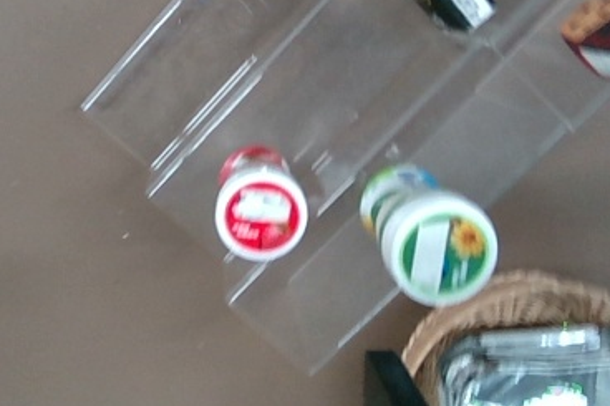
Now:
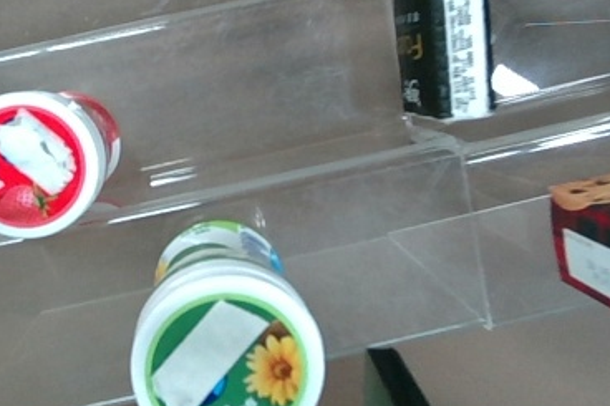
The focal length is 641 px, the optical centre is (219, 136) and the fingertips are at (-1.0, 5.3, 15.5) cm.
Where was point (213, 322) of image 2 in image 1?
[423, 239]
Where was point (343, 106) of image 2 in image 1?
[399, 46]
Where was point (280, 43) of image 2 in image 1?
[337, 38]
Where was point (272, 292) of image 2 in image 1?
[439, 204]
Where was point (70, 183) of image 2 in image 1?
[291, 210]
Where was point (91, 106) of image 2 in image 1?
[259, 154]
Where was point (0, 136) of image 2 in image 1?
[240, 210]
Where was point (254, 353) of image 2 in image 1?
[451, 240]
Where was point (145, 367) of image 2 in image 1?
[404, 278]
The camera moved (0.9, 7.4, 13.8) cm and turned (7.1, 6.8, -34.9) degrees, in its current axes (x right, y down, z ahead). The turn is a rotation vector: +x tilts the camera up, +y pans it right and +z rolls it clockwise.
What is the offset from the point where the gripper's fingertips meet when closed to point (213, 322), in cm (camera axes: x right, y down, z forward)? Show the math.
Match in image 1: (423, 239)
Lens distortion: small
Without the rotation = (423, 239) rotated by (-7.1, -6.8, 34.9) degrees = (233, 393)
Disparity in y = 393 − 322 = 71 px
Pixels from centre = 393 − 136 = 257 px
Depth = (focal length × move down − pixels from centre × move ahead) ÷ disparity = (641 × 7.4 − 257 × 13.8) ÷ 71 = (4743.4 − 3546.6) ÷ 71 = 1196.8 ÷ 71 = 16.9 cm
Right of the camera = (x − centre x) × depth ÷ focal length = (213 − 219) × 16.9 ÷ 641 = -0.2 cm
Down from the camera = (y − centre y) × depth ÷ focal length = (322 − 136) × 16.9 ÷ 641 = 4.9 cm
From the fingertips = (right, down, depth) − fingertips = (-0.2, 4.9, 16.9) − (-1.0, 5.3, 15.5) = (0.8, -0.4, 1.4) cm
If I closed now, would that point be between the fingertips? maybe
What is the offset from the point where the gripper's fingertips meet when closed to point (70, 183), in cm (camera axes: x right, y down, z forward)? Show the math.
Match in image 1: (291, 210)
Lens distortion: small
Without the rotation = (291, 210) rotated by (-7.1, -6.8, 34.9) degrees = (140, 293)
Disparity in y = 293 − 183 = 110 px
Pixels from centre = 293 − 136 = 157 px
Depth = (focal length × move down − pixels from centre × move ahead) ÷ disparity = (641 × 7.4 − 157 × 13.8) ÷ 110 = (4743.4 − 2166.6) ÷ 110 = 2576.8 ÷ 110 = 23.4 cm
Right of the camera = (x − centre x) × depth ÷ focal length = (70 − 219) × 23.4 ÷ 641 = -5.4 cm
Down from the camera = (y − centre y) × depth ÷ focal length = (183 − 136) × 23.4 ÷ 641 = 1.7 cm
From the fingertips = (right, down, depth) − fingertips = (-5.4, 1.7, 23.4) − (-1.0, 5.3, 15.5) = (-4.4, -3.6, 7.9) cm
If I closed now, would that point be between the fingertips? no
